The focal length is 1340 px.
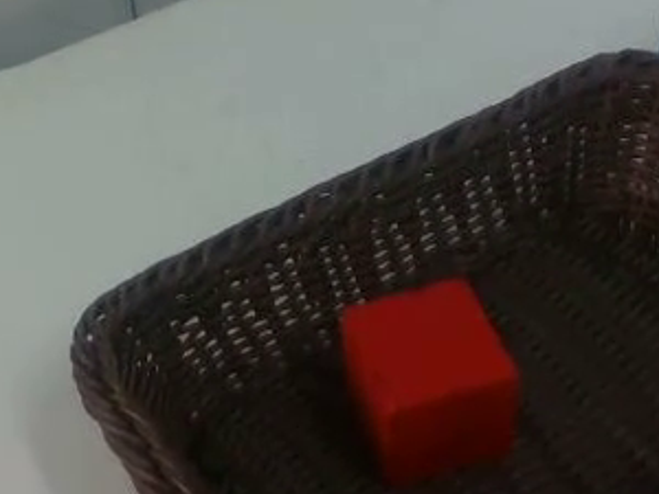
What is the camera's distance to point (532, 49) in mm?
698

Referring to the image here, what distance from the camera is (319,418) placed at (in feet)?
1.74

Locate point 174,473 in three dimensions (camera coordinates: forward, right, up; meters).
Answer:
(0.449, -0.052, -0.076)

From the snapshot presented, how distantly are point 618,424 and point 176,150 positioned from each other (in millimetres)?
251

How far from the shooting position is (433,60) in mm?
694

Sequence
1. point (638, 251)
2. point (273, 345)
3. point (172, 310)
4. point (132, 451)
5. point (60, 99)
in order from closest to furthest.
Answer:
point (132, 451) → point (172, 310) → point (273, 345) → point (638, 251) → point (60, 99)

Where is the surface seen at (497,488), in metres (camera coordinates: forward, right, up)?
(0.510, 0.062, -0.090)

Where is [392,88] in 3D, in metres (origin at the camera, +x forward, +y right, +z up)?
(0.681, 0.031, 0.079)

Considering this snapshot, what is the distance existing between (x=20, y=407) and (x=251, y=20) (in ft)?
0.87

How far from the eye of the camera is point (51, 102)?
2.228ft

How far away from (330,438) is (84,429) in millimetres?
103

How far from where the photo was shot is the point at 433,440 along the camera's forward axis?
491 mm

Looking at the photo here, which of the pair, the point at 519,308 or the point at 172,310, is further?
the point at 519,308

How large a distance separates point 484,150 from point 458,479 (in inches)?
5.43

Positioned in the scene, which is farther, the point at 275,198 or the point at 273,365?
the point at 275,198

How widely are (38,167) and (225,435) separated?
0.19 metres

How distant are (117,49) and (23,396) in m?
0.22

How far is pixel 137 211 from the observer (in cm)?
62.7

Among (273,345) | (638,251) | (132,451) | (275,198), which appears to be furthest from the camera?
(275,198)

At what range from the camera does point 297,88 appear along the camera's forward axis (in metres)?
0.68

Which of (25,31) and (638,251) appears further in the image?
(25,31)

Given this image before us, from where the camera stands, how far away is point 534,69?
27.10 inches

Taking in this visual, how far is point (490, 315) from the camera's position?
0.57 m
